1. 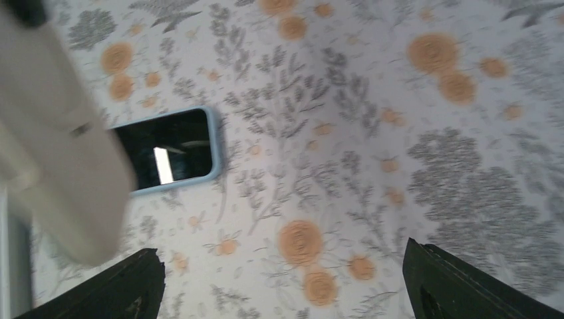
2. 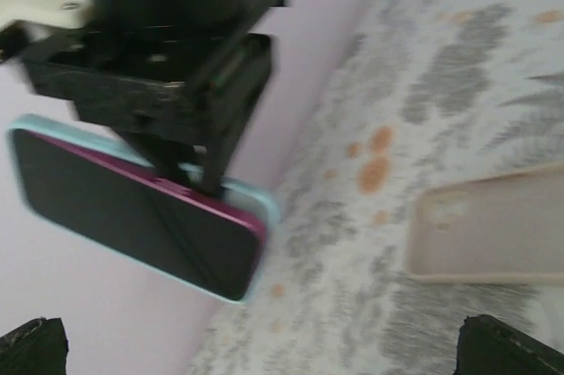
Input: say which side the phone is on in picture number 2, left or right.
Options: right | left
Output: left
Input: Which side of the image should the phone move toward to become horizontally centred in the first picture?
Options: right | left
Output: right
